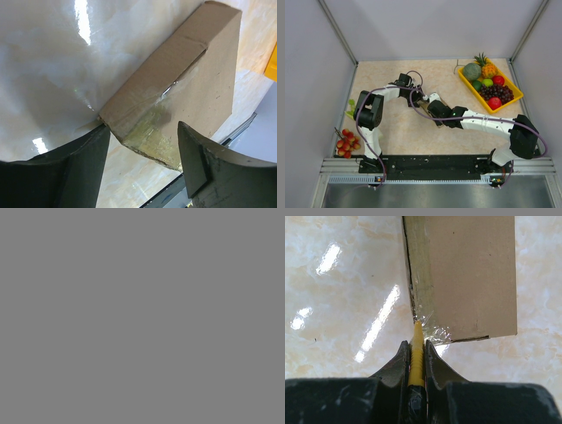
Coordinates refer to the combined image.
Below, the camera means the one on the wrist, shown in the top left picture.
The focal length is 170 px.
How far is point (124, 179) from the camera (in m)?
0.238
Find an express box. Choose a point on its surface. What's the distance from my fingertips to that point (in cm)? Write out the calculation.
Where the fingertips would meet: pixel (141, 126), depth ≈ 14.9 cm
Express box: pixel (194, 83), depth ≈ 14.0 cm
Forward = object depth - fingertip depth = 14.0 - 14.9 = -0.9 cm
Right of the fingertips ≈ 4.4 cm
Down from the fingertips ≈ -3.7 cm
Total distance = √(forward² + right² + down²) = √((-0.9)² + 4.4² + (-3.7)²) = 5.8 cm
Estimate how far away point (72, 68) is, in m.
0.102
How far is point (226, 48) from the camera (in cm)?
14.3
